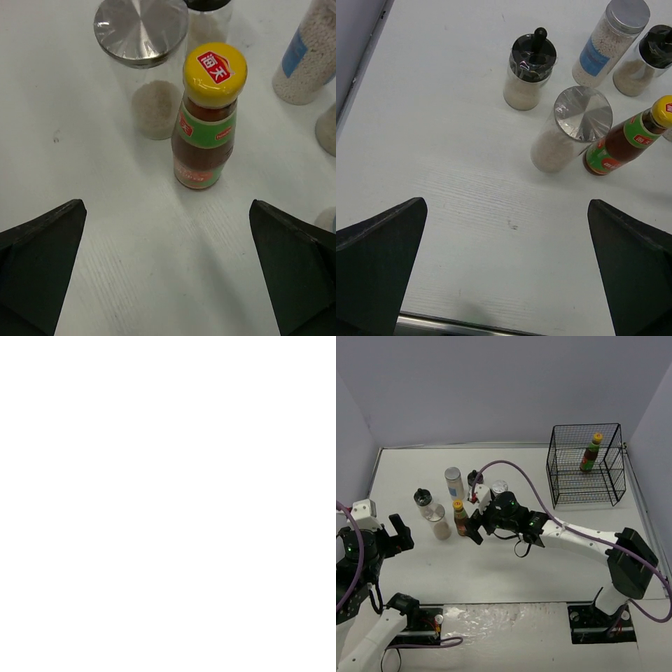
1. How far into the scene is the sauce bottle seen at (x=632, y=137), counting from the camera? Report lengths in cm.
Around 31.3 cm.
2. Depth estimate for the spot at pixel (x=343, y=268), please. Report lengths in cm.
Around 7.9 cm.
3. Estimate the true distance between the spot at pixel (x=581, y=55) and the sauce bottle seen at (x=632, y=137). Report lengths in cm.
Around 19.6 cm.
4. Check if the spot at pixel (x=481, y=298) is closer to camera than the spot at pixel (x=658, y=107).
Nope.
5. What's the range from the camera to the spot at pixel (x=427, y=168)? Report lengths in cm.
Around 41.4 cm.
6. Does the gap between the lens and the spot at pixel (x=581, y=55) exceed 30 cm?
Yep.
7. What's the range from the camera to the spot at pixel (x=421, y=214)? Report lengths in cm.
Around 14.4 cm.
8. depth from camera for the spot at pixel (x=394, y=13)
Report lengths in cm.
Around 48.0 cm.
